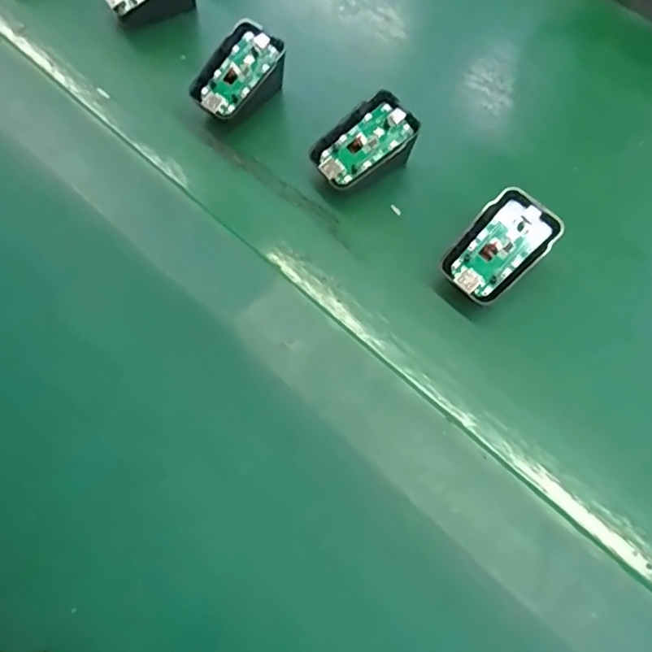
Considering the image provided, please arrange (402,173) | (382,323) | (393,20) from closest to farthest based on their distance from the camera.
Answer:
(382,323) < (402,173) < (393,20)

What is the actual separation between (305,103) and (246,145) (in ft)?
0.189

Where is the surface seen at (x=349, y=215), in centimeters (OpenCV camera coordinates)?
(1.6, -7.6, 40.1)

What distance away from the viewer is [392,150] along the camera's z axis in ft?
1.261

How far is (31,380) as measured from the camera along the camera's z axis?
360 millimetres

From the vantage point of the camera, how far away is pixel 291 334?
348mm

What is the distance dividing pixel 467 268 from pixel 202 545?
0.222 m

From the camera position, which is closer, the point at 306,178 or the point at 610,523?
the point at 610,523

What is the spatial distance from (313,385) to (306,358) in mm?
17

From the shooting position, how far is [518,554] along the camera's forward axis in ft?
0.985

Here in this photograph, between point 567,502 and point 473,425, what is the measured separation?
6.4cm

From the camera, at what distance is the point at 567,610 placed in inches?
11.47

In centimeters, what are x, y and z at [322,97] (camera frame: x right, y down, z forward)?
(-0.3, -17.1, 43.6)

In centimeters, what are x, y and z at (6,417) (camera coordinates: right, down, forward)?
(-19.2, 5.5, 35.2)

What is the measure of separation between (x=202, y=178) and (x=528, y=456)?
277 mm

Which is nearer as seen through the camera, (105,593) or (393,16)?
(105,593)

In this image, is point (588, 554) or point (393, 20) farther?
point (393, 20)

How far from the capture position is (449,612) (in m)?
0.295

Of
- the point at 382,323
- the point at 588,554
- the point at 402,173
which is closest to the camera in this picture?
the point at 588,554

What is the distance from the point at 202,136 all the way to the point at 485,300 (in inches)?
9.25

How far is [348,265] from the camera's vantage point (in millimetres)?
386

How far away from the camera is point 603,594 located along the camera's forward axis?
0.294 m

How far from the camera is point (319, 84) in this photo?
0.439m
